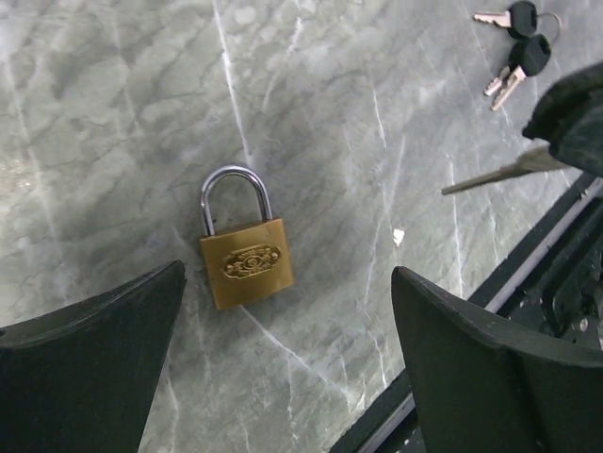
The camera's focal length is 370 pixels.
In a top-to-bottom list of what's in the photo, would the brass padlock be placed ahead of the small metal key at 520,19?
No
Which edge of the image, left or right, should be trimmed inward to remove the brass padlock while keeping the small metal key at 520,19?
Left
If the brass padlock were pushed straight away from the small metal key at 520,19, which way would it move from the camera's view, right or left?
Left
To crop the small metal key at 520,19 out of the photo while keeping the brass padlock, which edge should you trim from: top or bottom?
Top
